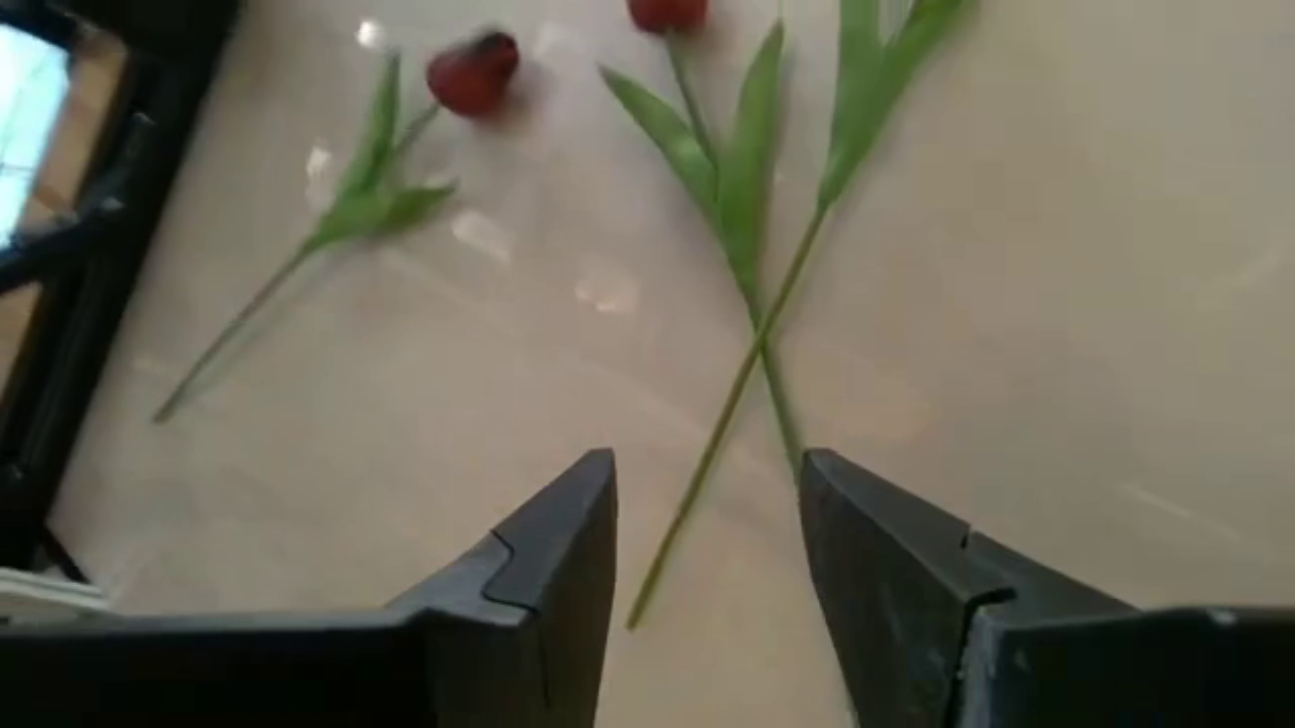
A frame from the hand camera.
(1) Give an estimate of the overall length of the maroon tulip seen at (470, 71). [inches]
Solution: about 1.7 inches
(2) Compute the depth of the leaf seen at (753, 144) in camera coordinates. [inches]
Solution: about 10.0 inches
(3) So how far away from us is the maroon tulip seen at (470, 71) in this picture? [inches]
Solution: about 11.9 inches
